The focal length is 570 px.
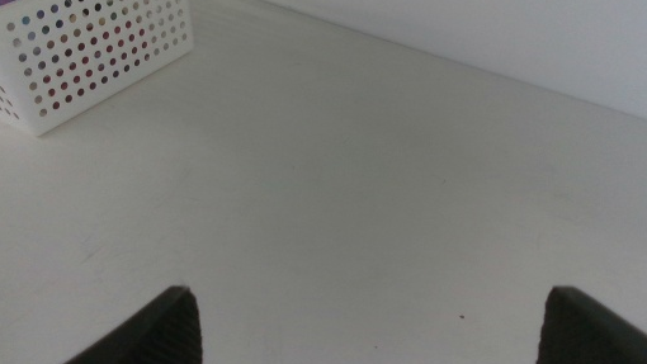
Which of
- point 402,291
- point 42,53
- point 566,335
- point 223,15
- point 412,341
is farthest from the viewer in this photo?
point 223,15

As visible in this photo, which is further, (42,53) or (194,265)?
(42,53)

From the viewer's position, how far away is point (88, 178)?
566 millimetres

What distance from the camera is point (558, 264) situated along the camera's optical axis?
463 millimetres

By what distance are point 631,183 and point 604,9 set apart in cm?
18.4

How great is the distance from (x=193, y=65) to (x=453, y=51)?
0.328 meters

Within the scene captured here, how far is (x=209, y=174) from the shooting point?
56.3 centimetres

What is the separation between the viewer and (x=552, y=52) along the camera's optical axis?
2.100ft

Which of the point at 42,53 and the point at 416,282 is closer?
the point at 416,282

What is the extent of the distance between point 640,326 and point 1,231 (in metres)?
0.523

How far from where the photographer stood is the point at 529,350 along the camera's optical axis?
406 mm

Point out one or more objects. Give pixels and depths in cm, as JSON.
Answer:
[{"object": "dustbin", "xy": [90, 32], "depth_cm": 60.8}]

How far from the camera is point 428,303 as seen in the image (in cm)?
44.1

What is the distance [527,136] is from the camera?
0.598 m

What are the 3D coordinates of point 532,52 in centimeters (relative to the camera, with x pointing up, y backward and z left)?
(15.0, -65.5, -24.1)

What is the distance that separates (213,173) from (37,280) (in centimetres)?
17.7

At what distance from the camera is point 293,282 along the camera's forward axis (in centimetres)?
46.3

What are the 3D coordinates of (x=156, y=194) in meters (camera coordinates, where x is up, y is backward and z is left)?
(-0.012, -0.544, 0.156)
